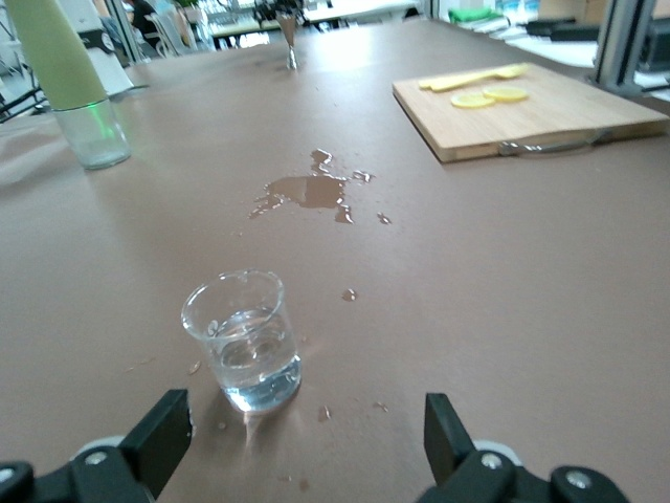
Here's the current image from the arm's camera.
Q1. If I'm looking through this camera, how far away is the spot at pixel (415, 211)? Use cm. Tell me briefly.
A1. The depth is 36 cm.

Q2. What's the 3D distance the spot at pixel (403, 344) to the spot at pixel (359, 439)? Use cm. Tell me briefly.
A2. Best guess: 6 cm.

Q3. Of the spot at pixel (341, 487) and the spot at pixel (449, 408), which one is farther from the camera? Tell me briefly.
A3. I'd go with the spot at pixel (341, 487).

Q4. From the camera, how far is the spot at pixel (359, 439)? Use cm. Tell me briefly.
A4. Around 19 cm.

